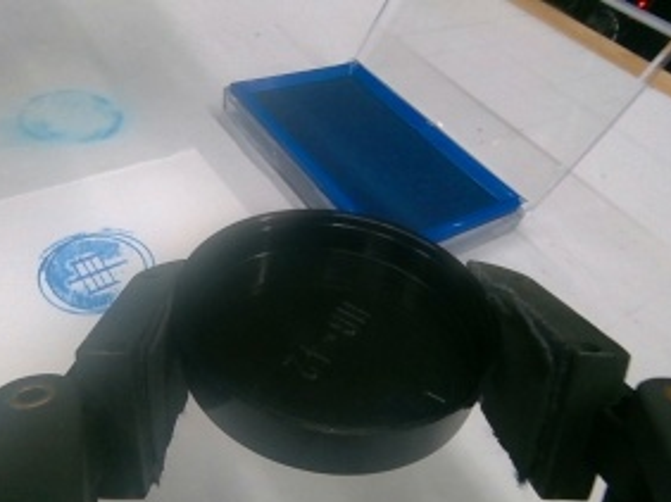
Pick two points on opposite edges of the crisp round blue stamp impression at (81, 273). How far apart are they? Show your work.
Actual size ≈ 4.0 cm
Edge pixels: (50, 303), (123, 234)
Apparent size = sqrt((123 - 50)^2 + (303 - 234)^2) = 100 px
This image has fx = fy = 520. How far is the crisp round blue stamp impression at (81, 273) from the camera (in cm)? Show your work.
Depth = focal length * actual size / apparent size = 520 * 4.0 / 100 = 20.8 cm
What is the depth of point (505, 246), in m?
0.240
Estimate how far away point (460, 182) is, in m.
0.241
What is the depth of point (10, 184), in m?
0.220
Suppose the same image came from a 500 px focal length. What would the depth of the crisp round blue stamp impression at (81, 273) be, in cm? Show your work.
Depth = focal length * actual size / apparent size = 500 * 4.0 / 100 = 20.0 cm
